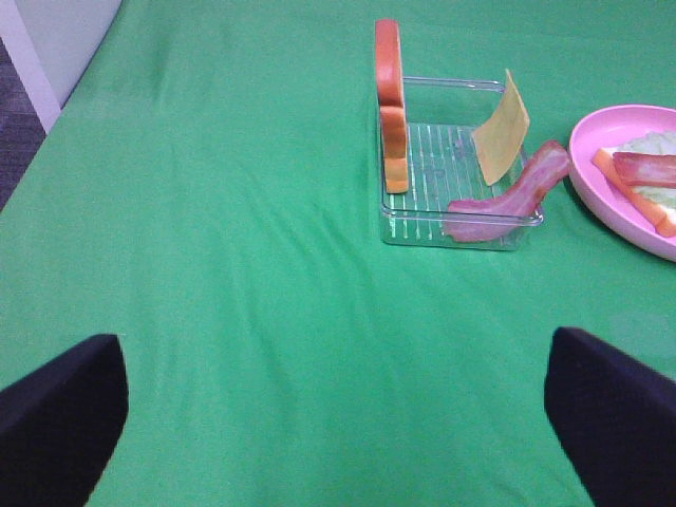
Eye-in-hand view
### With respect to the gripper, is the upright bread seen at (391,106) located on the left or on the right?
right

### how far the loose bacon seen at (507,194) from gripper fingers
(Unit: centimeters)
39.3

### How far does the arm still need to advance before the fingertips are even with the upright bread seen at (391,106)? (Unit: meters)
0.335

